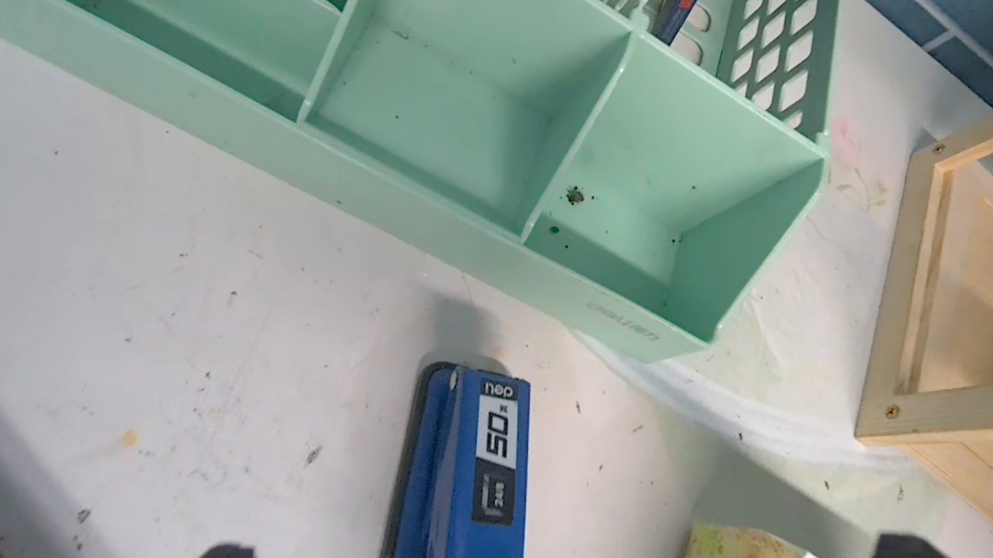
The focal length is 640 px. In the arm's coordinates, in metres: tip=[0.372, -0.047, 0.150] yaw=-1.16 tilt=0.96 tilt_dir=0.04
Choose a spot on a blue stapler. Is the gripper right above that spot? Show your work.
Blue stapler: pixel (462, 544)
Spot straight below the gripper: (368, 510)
Gap right in the picture ≈ 0.017 m
Gap up in the picture ≈ -0.007 m
Picture right, in the arm's axes = (cos(yaw), sin(yaw)) = (cos(-1.16), sin(-1.16)) = (0.399, -0.917)
Picture up, in the arm's axes = (-sin(yaw), cos(yaw)) = (0.917, 0.399)
Move = gap right * picture right + gap up * picture up = 0.017 * (0.399, -0.917) + (-0.007) * (0.917, 0.399) = (0.000, -0.018) m
Target = tip + move = (0.372, -0.047) + (0.000, -0.018) = (0.372, -0.065) m
Distance to move = sqrt(0.000^2 + (-0.018)^2) = 0.018 m
Lined up (within 0.02 m)? 0.018 < 0.02, so yes
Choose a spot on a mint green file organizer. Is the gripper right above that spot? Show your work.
Mint green file organizer: pixel (462, 126)
Spot straight below the gripper: (368, 510)
Gap right in the picture ≈ 0.014 m
Gap up in the picture ≈ 0.120 m
Picture right, in the arm's axes = (cos(yaw), sin(yaw)) = (cos(-1.16), sin(-1.16)) = (0.399, -0.917)
Picture up, in the arm's axes = (-sin(yaw), cos(yaw)) = (0.917, 0.399)
Move = gap right * picture right + gap up * picture up = 0.014 * (0.399, -0.917) + 0.120 * (0.917, 0.399) = (0.116, 0.035) m
Target = tip + move = (0.372, -0.047) + (0.116, 0.035) = (0.488, -0.012) m
Distance to move = sqrt(0.116^2 + 0.035^2) = 0.121 m
Lined up (within 0.02 m)? 0.121 >= 0.02, so no
